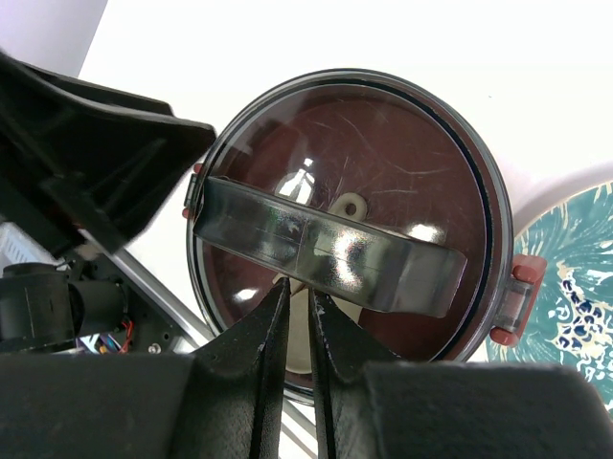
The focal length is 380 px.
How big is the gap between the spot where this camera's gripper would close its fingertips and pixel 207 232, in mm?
46

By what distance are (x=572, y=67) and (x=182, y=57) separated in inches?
15.04

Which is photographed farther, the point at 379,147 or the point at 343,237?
the point at 379,147

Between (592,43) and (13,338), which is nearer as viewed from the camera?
(592,43)

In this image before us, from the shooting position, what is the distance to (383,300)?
11.9 centimetres

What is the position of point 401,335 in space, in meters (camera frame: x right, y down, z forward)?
(0.039, 0.041, 0.151)

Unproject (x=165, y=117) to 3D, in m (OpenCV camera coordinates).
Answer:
(-0.067, -0.055, 0.178)

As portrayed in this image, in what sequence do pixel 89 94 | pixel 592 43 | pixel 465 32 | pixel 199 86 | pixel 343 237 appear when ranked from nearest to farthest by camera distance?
1. pixel 343 237
2. pixel 89 94
3. pixel 592 43
4. pixel 465 32
5. pixel 199 86

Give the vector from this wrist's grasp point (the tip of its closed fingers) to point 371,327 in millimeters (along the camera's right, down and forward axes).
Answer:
(31, 20, 10)

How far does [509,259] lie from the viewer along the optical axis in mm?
131

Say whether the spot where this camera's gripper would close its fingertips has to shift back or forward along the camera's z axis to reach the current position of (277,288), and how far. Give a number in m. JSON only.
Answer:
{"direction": "back", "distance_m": 0.021}

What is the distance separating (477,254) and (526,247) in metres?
0.154

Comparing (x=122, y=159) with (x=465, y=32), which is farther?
(x=465, y=32)

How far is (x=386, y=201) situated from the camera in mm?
161

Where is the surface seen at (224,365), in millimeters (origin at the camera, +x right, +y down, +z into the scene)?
(-15, 24, 68)

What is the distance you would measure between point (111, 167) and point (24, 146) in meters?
0.034

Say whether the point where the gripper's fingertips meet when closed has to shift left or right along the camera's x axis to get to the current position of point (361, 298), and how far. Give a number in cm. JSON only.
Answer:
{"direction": "right", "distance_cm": 2.2}

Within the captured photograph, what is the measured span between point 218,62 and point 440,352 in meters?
0.383

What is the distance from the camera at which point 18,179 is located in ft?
0.445

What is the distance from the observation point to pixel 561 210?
250mm

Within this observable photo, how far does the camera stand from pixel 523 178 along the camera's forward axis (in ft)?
0.925

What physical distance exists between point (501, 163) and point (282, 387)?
258 mm

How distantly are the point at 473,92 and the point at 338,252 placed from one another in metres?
0.244

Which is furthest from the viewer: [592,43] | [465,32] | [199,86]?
[199,86]

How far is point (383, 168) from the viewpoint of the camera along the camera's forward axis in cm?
16.1

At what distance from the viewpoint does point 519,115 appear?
28.4cm

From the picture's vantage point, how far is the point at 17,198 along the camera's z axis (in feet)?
0.450
